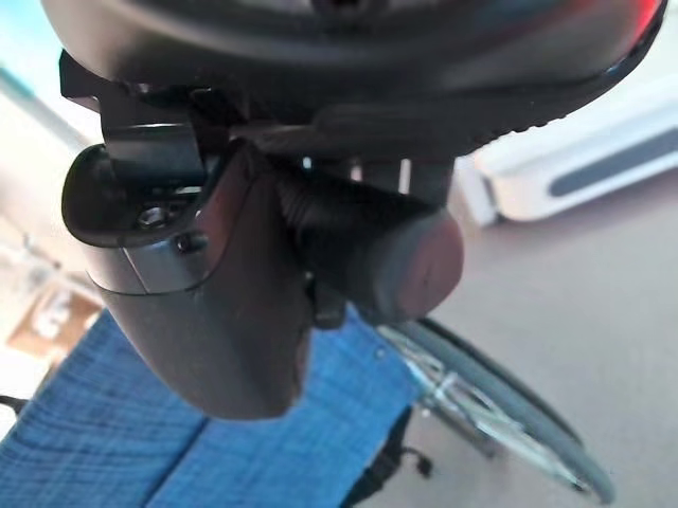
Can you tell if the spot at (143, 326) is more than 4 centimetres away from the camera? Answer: yes
